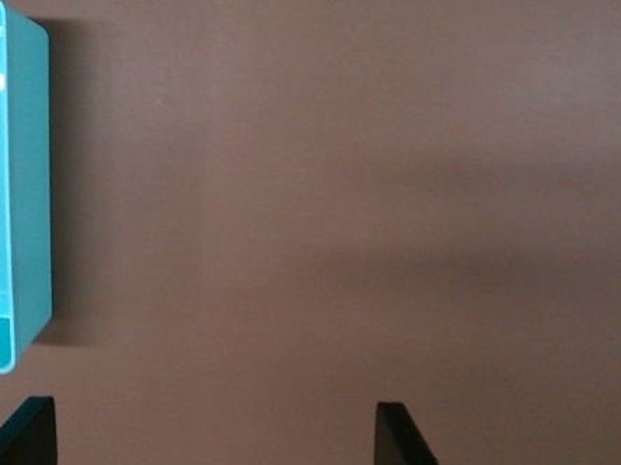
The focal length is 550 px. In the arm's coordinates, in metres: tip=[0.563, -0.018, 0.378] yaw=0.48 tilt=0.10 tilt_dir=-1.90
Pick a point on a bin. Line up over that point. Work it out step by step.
Bin: pixel (30, 164)
Where the gripper would land: (268, 229)
Error right in the image ≈ -0.215 m
Error up in the image ≈ 0.069 m
Image right, in the arm's axes = (cos(yaw), sin(yaw)) = (cos(0.48), sin(0.48)) = (0.887, 0.462)
Image up, in the arm's axes = (-sin(yaw), cos(yaw)) = (-0.462, 0.887)
Move = error right × image right + error up × image up = -0.215 × (0.887, 0.462) + 0.069 × (-0.462, 0.887) = (-0.223, -0.038) m
Target = tip + move = (0.563, -0.018) + (-0.223, -0.038) = (0.340, -0.056) m
Distance to move = √((-0.223)² + (-0.038)²) = 0.226 m
Lined up before moving (within 0.02 m)? 0.226 ≥ 0.02, so no
